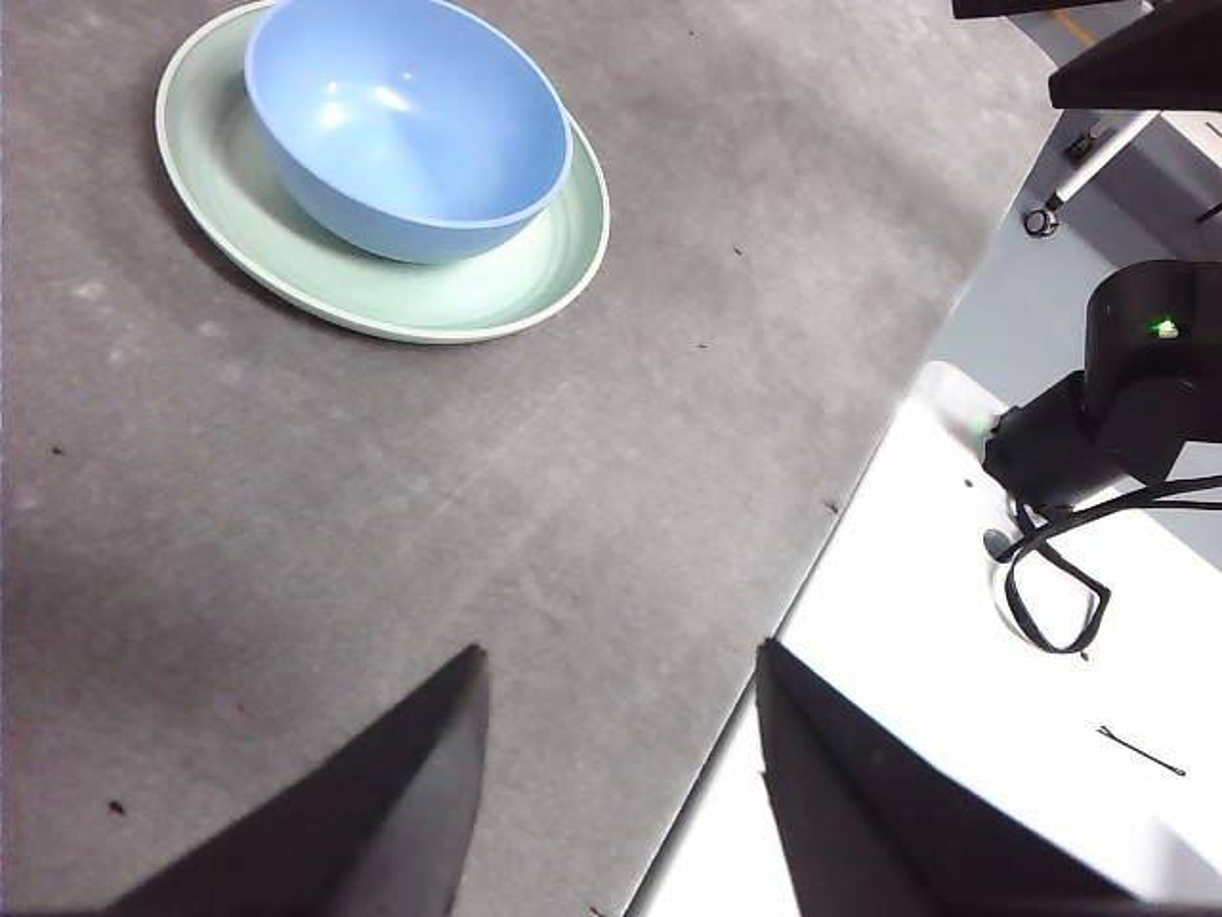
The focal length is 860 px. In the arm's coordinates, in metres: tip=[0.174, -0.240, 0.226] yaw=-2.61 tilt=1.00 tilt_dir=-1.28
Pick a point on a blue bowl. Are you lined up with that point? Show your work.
Blue bowl: pixel (417, 134)
Where the gripper would land, going straight down: (410, 885)
Offset right in the picture ~ -0.047 m
Offset up in the picture ~ 0.325 m
Picture right, in the arm's axes = (cos(yaw), sin(yaw)) = (cos(-2.61), sin(-2.61)) = (-0.862, -0.507)
Picture up, in the arm's axes = (-sin(yaw), cos(yaw)) = (0.507, -0.862)
Move = offset right * picture right + offset up * picture up = -0.047 * (-0.862, -0.507) + 0.325 * (0.507, -0.862) = (0.205, -0.256) m
New position = tip + move = (0.174, -0.240) + (0.205, -0.256) = (0.379, -0.496) m
Distance to move = sqrt(0.205**2 + (-0.256)**2) = 0.328 m
Lined up (within 0.02 m)? 0.328 >= 0.02, so no
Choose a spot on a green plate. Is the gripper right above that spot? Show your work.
Green plate: pixel (493, 295)
Where the gripper would land, going straight down: (410, 885)
Offset right in the picture ~ 0.001 m
Offset up in the picture ~ 0.248 m
Picture right, in the arm's axes = (cos(yaw), sin(yaw)) = (cos(-2.61), sin(-2.61)) = (-0.862, -0.507)
Picture up, in the arm's axes = (-sin(yaw), cos(yaw)) = (0.507, -0.862)
Move = offset right * picture right + offset up * picture up = 0.001 * (-0.862, -0.507) + 0.248 * (0.507, -0.862) = (0.125, -0.214) m
New position = tip + move = (0.174, -0.240) + (0.125, -0.214) = (0.299, -0.454) m
Distance to move = sqrt(0.125**2 + (-0.214)**2) = 0.248 m
Lined up (within 0.02 m)? 0.248 >= 0.02, so no
